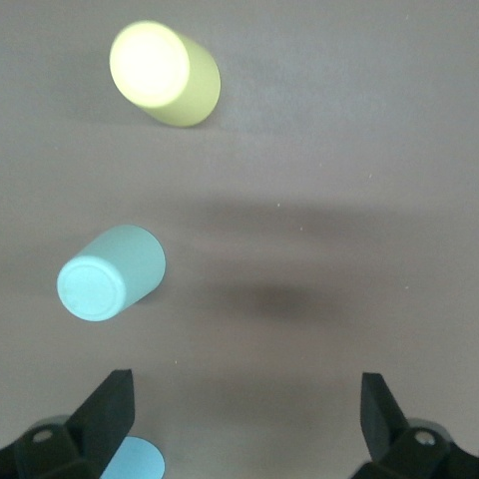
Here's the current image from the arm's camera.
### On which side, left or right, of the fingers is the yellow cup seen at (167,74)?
Left

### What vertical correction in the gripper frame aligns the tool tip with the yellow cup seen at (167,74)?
Up 6.5 in

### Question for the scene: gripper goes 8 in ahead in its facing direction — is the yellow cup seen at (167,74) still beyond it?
No

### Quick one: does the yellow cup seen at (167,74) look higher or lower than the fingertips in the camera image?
Higher

